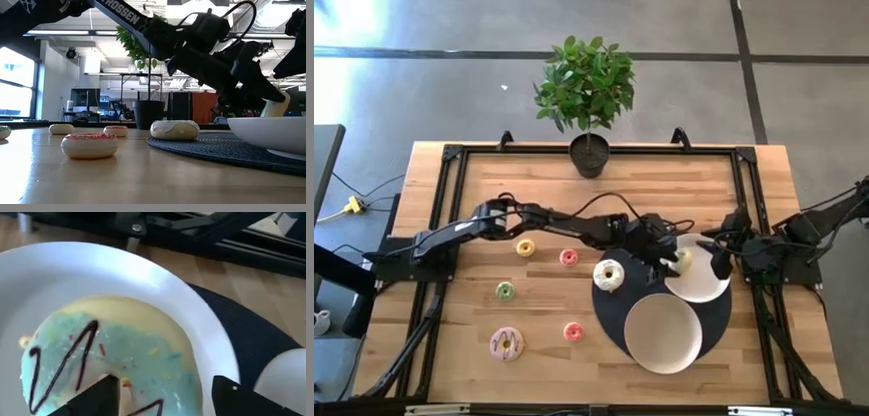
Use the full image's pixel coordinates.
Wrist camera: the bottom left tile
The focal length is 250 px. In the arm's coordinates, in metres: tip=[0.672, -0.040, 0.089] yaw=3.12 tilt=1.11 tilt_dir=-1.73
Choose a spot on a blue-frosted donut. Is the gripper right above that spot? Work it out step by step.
Blue-frosted donut: pixel (106, 370)
Spot straight below the gripper: (171, 388)
Gap right in the image ~ -0.029 m
Gap up in the image ~ 0.001 m
Image right, in the arm's axes = (cos(yaw), sin(yaw)) = (cos(3.12), sin(3.12)) = (-1.000, 0.022)
Image up, in the arm's axes = (-sin(yaw), cos(yaw)) = (-0.022, -1.000)
Move = gap right * image right + gap up * image up = -0.029 * (-1.000, 0.022) + 0.001 * (-0.022, -1.000) = (0.029, -0.002) m
Target = tip + move = (0.672, -0.040) + (0.029, -0.002) = (0.701, -0.042) m
Length of the move = sqrt(0.029**2 + (-0.002)**2) = 0.029 m
Lined up (within 0.02 m)? 0.029 >= 0.02, so no
